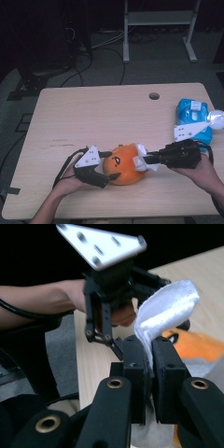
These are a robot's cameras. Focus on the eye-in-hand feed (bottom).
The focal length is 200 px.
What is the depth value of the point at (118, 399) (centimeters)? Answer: about 6.3 cm
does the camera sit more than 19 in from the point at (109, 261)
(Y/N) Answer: N
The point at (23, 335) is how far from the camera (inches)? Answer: about 16.5 in
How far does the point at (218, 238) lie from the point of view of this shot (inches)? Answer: about 24.1 in
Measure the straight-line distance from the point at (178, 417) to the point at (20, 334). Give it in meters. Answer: about 0.400 m
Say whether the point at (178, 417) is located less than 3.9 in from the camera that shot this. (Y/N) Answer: Y
